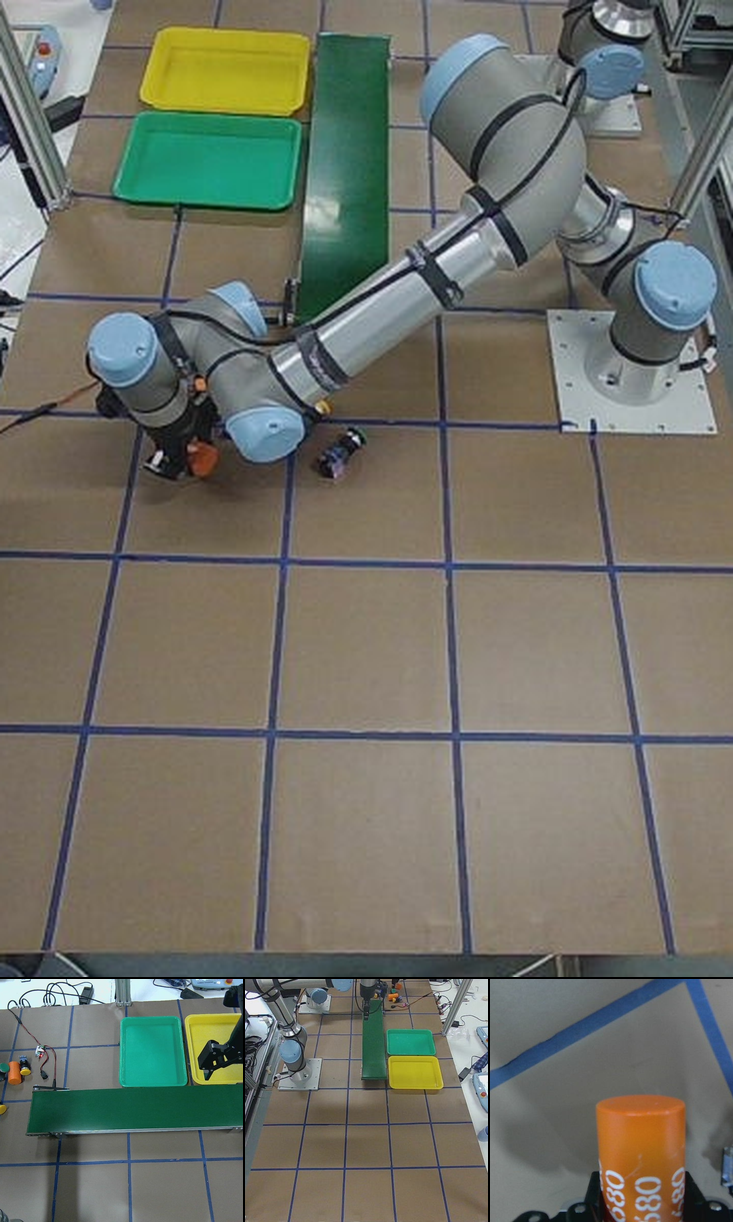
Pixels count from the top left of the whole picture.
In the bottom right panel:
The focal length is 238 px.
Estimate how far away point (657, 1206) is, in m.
0.11
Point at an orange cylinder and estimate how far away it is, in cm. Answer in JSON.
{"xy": [640, 1150], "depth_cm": 10.7}
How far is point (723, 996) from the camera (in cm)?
16.9
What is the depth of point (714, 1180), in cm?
19.4
